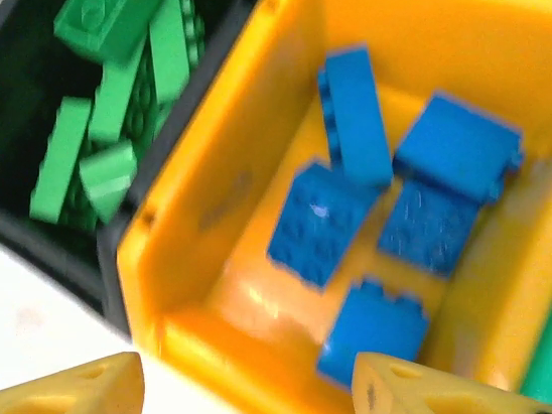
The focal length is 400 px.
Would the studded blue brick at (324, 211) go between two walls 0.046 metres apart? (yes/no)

Yes.

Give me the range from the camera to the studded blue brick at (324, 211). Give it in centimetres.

Around 15.7 centimetres.

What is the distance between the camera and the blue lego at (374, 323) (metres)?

Around 0.153 metres.

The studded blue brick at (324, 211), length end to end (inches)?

Around 1.8 inches.

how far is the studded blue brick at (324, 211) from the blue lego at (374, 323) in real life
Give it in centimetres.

Around 4.8 centimetres.

